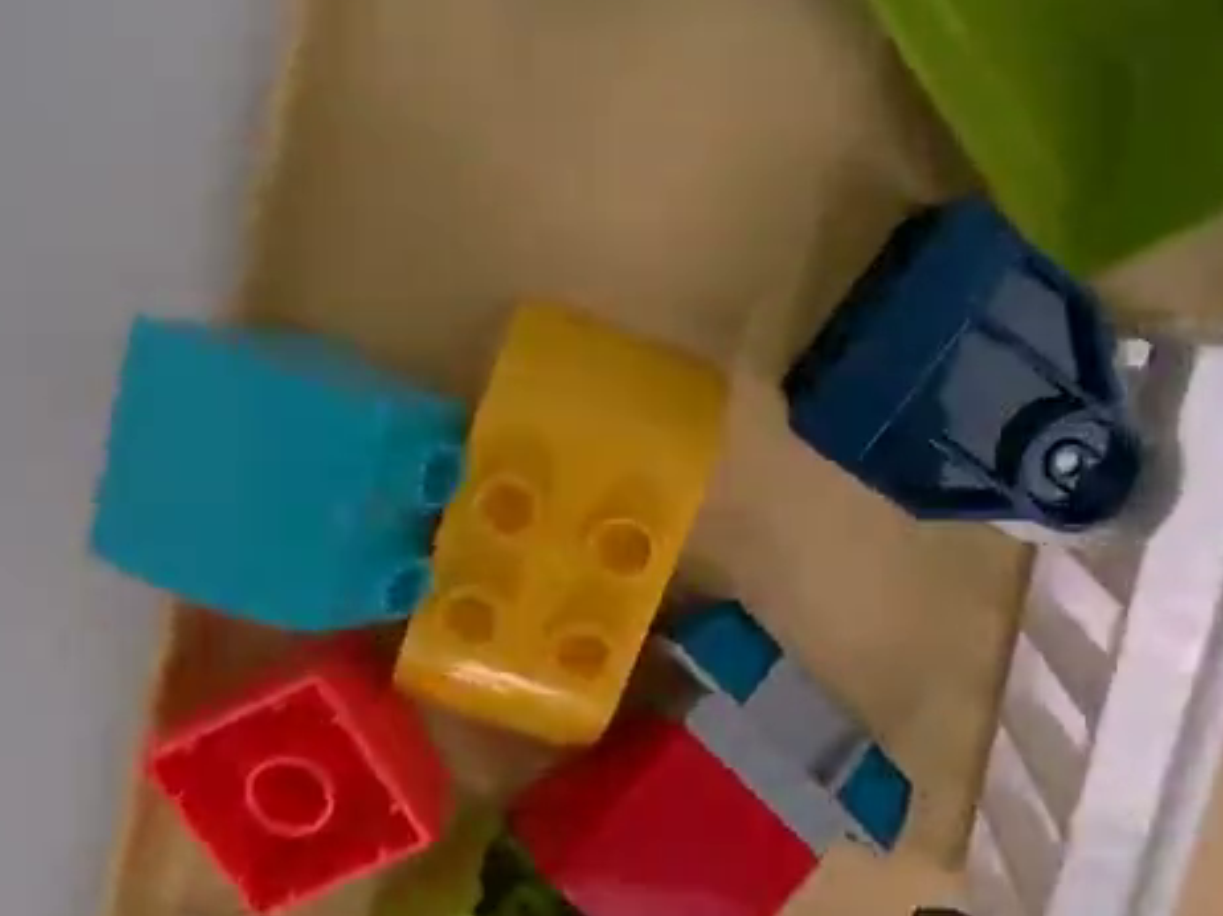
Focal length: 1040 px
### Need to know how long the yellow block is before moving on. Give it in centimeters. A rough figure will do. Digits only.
6

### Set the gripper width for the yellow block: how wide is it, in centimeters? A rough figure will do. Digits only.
3

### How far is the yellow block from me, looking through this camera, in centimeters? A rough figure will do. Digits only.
14

